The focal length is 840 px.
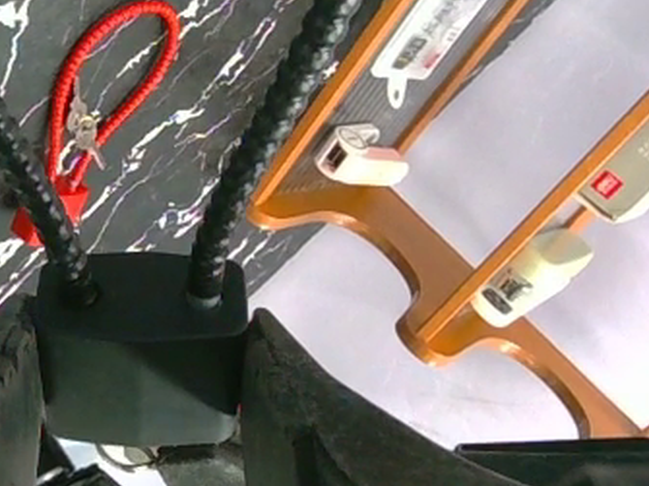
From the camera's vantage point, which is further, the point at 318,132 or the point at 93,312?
the point at 318,132

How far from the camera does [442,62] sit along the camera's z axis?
622 mm

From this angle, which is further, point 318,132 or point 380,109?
point 380,109

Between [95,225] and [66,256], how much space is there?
0.38m

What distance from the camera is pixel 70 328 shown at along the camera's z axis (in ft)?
0.41

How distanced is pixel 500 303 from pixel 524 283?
2.2 centimetres

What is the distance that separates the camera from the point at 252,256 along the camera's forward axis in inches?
28.22

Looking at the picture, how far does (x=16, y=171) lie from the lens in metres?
0.11

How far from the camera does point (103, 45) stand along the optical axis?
367 millimetres

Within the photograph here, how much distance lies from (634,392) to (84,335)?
0.71 m

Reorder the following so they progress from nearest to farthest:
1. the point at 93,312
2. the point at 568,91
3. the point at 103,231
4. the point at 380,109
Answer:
the point at 93,312 → the point at 103,231 → the point at 380,109 → the point at 568,91

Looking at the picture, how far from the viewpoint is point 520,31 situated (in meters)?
0.76

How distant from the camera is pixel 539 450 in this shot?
0.22m

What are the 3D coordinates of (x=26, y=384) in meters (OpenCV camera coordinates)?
(-0.041, 0.019, 0.109)

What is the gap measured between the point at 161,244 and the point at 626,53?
44.9cm

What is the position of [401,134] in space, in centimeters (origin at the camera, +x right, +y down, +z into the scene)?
(5.7, -8.6, 68.5)

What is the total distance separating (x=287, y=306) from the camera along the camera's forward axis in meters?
0.83

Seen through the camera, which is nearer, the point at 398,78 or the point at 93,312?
the point at 93,312

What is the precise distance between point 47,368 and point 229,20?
32.8 centimetres

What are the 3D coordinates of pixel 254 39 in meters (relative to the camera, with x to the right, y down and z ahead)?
(-0.039, -0.112, 0.460)

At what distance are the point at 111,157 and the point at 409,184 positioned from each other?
42.1cm

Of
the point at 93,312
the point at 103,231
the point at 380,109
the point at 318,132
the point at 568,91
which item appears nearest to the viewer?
the point at 93,312

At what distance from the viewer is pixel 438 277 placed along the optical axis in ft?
2.05
